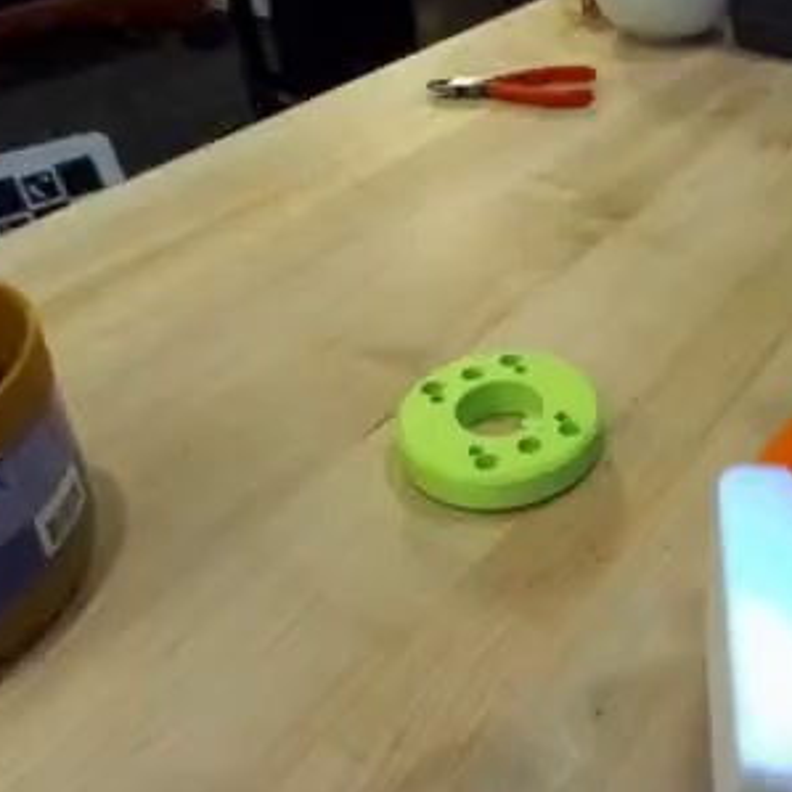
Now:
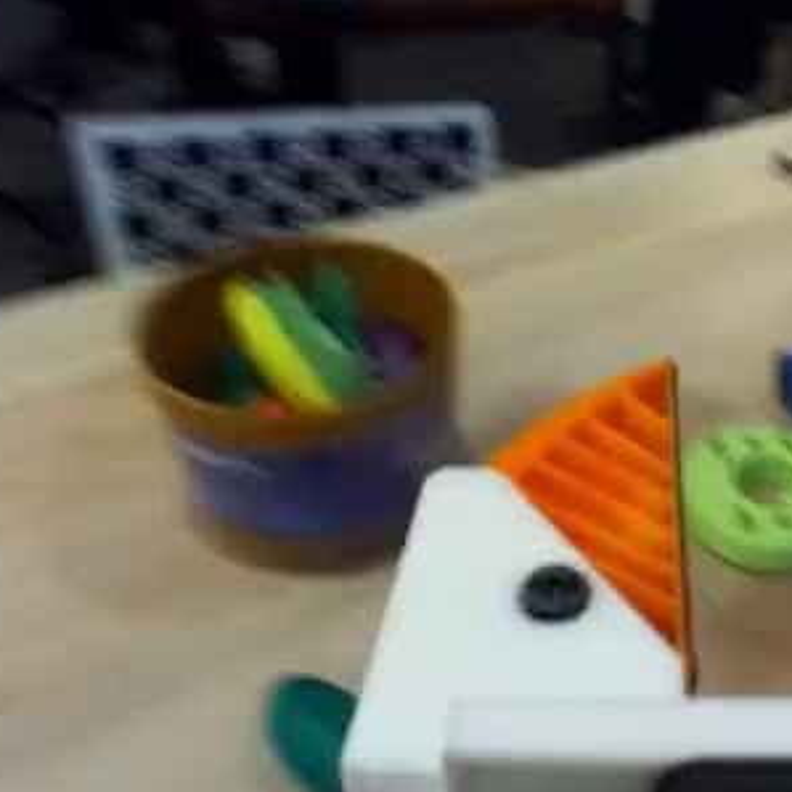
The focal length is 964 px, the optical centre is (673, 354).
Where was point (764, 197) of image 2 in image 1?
[426, 129]
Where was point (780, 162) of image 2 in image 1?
[437, 91]
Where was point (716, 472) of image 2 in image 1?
[436, 417]
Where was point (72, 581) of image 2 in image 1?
out of view
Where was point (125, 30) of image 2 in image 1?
out of view
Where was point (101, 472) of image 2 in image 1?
out of view
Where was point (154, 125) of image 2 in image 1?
out of view
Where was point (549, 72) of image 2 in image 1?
[186, 92]
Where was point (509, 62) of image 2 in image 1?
[136, 91]
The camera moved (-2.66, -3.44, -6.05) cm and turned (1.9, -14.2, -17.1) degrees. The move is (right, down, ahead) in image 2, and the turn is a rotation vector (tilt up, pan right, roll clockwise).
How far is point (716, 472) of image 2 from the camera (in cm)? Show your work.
In image 1: (436, 417)
Lens distortion: small
Corrected for the turn = (436, 417) rotated by (-1.9, 14.2, 17.1) degrees = (664, 411)
Disparity in y = 411 - 472 = -61 px
Pixels from centre = 411 - 354 = 57 px
Depth = (focal length * move down - pixels from centre * move ahead) / disparity = (964 * (-3.44) - 57 * (-6.05)) / (-61) = (-3316.16 - (-344.85)) / (-61) = -2971.31 / (-61) = 48.7 cm
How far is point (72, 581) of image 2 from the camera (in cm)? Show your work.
In image 1: out of view, so can't triangulate
Depth ~ 42.7 cm
